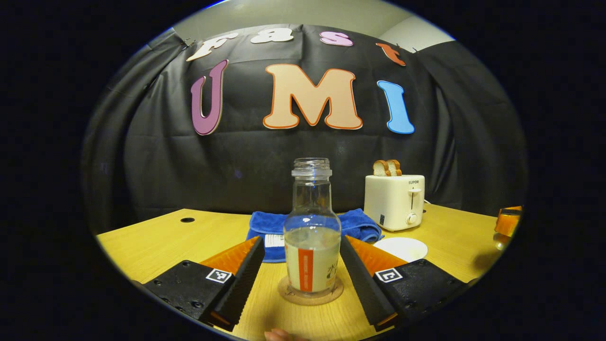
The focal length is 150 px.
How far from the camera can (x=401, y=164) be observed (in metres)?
0.499

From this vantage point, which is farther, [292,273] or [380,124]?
[380,124]

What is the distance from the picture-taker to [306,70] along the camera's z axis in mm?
473

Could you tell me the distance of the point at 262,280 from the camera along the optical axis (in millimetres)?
175

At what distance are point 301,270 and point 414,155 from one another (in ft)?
2.008

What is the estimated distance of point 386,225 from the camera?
1.012 ft

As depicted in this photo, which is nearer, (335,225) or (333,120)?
(335,225)

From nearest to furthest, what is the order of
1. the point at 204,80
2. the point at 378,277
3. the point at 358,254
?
the point at 378,277
the point at 358,254
the point at 204,80

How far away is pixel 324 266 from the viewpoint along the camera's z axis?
0.115 m

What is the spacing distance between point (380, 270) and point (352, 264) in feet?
0.100

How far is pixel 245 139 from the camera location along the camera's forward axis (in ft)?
1.622

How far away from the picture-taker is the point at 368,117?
0.508 m

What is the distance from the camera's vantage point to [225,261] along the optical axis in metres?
0.087

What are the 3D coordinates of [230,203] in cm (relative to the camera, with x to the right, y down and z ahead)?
(-27.3, 12.8, 51.4)

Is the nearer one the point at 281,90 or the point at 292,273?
the point at 292,273

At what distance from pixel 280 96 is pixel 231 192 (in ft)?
1.422

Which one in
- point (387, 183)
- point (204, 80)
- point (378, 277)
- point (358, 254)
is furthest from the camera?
point (204, 80)

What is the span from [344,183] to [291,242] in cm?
43.3

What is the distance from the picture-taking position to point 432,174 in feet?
1.545

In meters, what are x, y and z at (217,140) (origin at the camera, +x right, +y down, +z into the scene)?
(-0.319, -0.142, 0.487)

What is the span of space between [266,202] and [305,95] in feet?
1.513

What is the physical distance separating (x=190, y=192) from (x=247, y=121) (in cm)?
40.0

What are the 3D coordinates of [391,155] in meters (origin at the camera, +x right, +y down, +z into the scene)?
(0.345, -0.083, 0.512)
